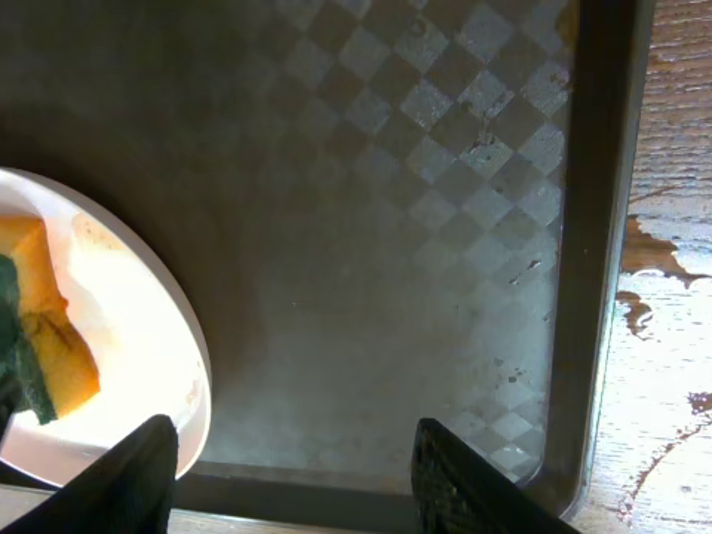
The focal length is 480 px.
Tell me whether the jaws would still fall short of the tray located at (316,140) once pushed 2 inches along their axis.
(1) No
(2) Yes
2
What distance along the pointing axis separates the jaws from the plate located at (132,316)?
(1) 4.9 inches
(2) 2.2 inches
1
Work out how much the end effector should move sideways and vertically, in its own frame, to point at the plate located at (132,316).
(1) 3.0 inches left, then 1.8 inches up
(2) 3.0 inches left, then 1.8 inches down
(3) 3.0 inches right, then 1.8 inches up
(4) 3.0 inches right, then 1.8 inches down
2
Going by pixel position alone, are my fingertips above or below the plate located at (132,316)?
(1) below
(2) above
1
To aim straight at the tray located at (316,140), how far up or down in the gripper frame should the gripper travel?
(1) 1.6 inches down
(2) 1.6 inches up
2
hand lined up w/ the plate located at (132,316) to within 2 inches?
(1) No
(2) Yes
1
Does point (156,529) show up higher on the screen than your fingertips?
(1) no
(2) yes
1
